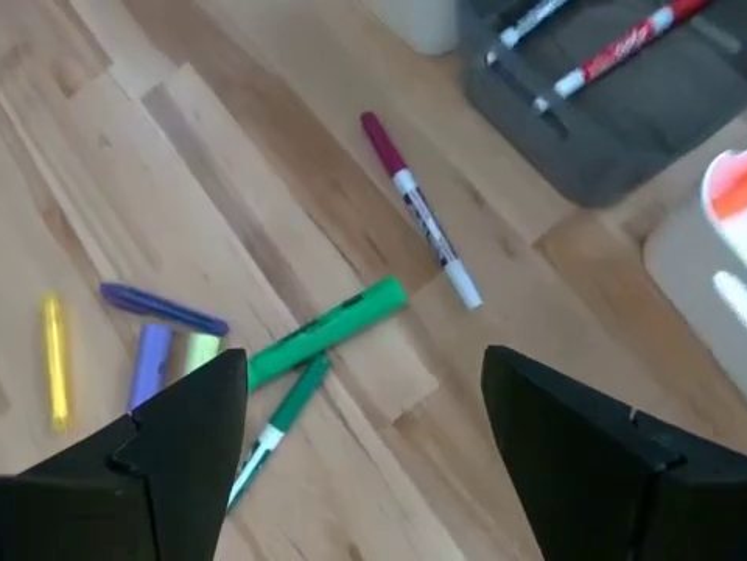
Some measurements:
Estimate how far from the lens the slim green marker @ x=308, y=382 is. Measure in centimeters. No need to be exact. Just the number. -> 29
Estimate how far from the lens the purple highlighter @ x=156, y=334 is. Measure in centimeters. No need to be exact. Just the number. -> 30
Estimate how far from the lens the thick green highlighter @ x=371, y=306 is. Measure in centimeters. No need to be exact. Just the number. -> 28
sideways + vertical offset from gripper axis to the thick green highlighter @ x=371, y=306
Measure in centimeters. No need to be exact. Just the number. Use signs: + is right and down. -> (+2, +6)
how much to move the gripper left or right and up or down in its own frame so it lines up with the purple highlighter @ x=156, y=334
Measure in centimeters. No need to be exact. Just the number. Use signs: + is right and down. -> (-11, +8)
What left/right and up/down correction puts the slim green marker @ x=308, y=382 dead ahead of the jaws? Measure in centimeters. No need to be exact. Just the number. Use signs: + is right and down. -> (-2, +10)
